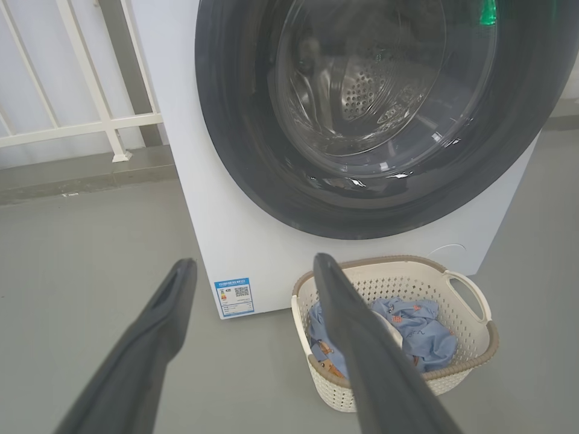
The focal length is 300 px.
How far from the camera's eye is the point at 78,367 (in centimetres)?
52.7

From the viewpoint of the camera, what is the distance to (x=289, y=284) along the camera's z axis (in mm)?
569

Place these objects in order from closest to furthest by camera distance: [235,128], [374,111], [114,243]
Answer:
[235,128] → [374,111] → [114,243]

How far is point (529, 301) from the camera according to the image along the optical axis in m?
0.644

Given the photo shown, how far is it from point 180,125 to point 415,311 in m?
0.481

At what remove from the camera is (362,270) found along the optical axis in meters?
0.570

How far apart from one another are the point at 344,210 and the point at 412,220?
0.116 m

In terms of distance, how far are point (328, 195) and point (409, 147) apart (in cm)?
15.9

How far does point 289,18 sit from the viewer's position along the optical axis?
333 millimetres

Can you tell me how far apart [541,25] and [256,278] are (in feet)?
1.743

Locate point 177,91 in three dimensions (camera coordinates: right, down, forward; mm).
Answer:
(-136, -150, 344)

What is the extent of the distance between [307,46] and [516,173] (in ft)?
1.390

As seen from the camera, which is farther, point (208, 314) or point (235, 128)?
point (208, 314)

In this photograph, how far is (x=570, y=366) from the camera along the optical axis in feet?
1.734

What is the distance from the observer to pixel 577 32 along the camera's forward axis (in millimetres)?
353

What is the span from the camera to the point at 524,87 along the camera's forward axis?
1.323ft

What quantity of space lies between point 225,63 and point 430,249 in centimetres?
50.2

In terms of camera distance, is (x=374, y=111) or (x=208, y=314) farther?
(x=208, y=314)

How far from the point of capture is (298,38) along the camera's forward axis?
1.196 ft

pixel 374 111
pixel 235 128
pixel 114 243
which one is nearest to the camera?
pixel 235 128

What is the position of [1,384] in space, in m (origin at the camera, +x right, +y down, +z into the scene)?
(-0.537, 0.315, 0.493)

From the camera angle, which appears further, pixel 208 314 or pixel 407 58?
pixel 208 314

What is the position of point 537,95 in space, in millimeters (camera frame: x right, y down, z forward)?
(324, -159, 403)
